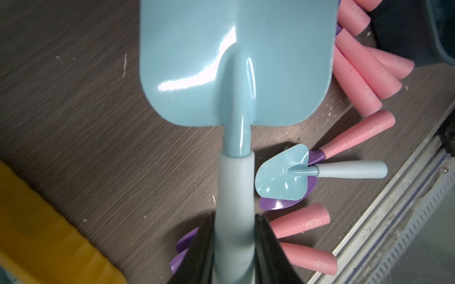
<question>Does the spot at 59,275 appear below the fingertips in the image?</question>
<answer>Yes.</answer>
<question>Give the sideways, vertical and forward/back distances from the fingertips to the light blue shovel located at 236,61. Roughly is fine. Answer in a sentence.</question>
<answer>Shift 0 centimetres right, 8 centimetres up and 1 centimetre forward.</answer>
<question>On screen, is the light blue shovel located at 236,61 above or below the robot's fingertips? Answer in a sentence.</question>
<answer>In the picture, the light blue shovel located at 236,61 is above the robot's fingertips.</answer>
